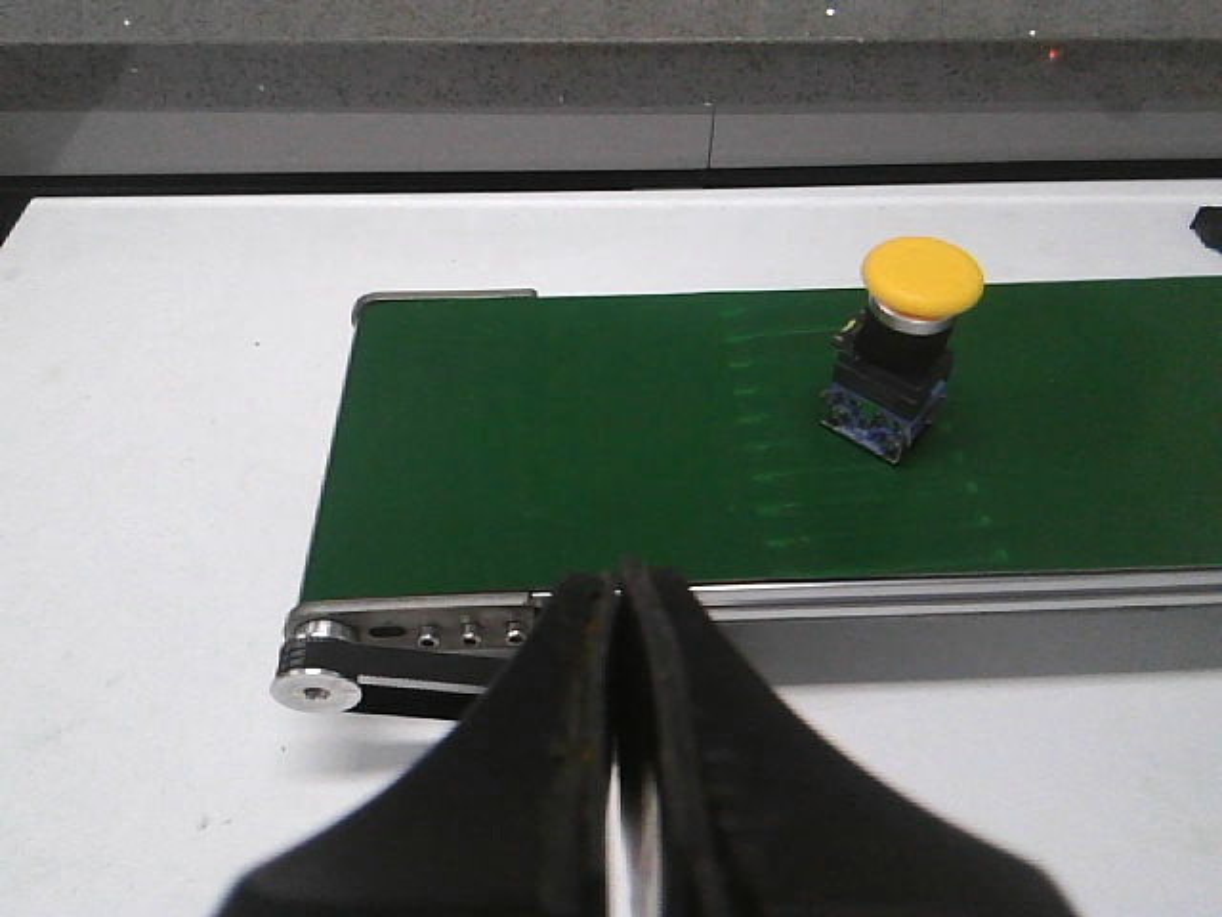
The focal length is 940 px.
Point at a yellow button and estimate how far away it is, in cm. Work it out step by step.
Pixel: (919, 276)
Edge pixels: (863, 278), (984, 278)
Span in the image = 984 - 863 = 121 px
True span ~ 3.8 cm
Distance from the camera = focal length * true span / span in the image = 940 * 3.8 / 121 = 29.5 cm
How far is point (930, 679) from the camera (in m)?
0.36
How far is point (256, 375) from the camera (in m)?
0.47
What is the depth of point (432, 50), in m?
0.51
